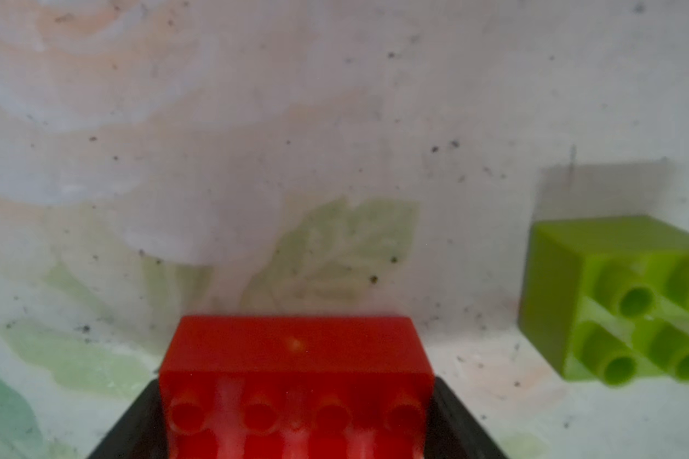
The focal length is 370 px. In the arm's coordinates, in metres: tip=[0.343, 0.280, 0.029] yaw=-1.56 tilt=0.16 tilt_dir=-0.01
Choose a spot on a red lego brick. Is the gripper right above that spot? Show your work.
Red lego brick: pixel (290, 396)
Going straight down, the gripper lands at: (299, 393)
Gap right in the picture ≈ -0.002 m
Gap up in the picture ≈ 0.010 m
Picture right, in the arm's axes = (cos(yaw), sin(yaw)) = (cos(-1.56), sin(-1.56)) = (0.011, -1.000)
Picture up, in the arm's axes = (-sin(yaw), cos(yaw)) = (1.000, 0.011)
Move = gap right × picture right + gap up × picture up = -0.002 × (0.011, -1.000) + 0.010 × (1.000, 0.011) = (0.010, 0.002) m
New position = tip + move = (0.343, 0.280) + (0.010, 0.002) = (0.353, 0.282) m
Distance to move = √(0.010² + 0.002²) = 0.010 m
Lined up (within 0.02 m)? 0.010 < 0.02, so yes
